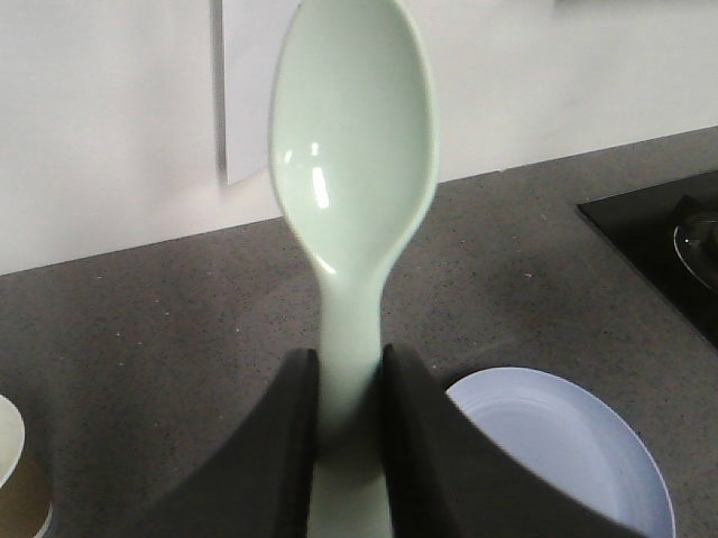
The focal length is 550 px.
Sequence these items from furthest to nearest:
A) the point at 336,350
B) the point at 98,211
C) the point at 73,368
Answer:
the point at 98,211 > the point at 73,368 > the point at 336,350

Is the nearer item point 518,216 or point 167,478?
point 167,478

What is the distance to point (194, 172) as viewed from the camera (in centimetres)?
61.2

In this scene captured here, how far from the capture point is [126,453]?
48.8 centimetres

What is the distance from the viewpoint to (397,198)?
13.0cm

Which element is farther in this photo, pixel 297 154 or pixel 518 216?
pixel 518 216

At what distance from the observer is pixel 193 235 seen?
0.675 m

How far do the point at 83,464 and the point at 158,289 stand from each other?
0.194 m

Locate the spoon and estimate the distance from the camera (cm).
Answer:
(350, 168), 13.2 cm

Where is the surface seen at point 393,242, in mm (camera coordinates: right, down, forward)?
(11, 0, 126)

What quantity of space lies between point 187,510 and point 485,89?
2.313 feet

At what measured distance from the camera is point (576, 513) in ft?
0.208

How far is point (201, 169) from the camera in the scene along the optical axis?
614 mm

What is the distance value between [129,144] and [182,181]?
73 millimetres

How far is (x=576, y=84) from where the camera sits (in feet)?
2.514

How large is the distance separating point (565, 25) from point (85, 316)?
643 mm

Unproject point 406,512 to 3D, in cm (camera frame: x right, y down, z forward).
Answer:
(1.0, 4.3, 8.9)

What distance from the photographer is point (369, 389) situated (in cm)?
11.2
